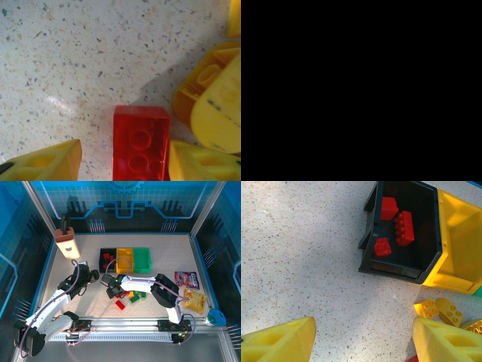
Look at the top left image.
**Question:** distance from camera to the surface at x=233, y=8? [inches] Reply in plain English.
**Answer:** The range from the camera to the surface at x=233, y=8 is 3.4in.

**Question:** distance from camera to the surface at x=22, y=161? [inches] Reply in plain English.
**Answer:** The range from the camera to the surface at x=22, y=161 is 2.5in.

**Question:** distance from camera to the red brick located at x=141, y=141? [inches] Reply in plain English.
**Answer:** The range from the camera to the red brick located at x=141, y=141 is 3.3in.

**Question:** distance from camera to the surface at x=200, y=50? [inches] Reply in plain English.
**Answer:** The range from the camera to the surface at x=200, y=50 is 3.7in.

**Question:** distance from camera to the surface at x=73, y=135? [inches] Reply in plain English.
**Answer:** The range from the camera to the surface at x=73, y=135 is 4.3in.

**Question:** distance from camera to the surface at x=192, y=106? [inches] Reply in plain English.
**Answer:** The range from the camera to the surface at x=192, y=106 is 3.3in.

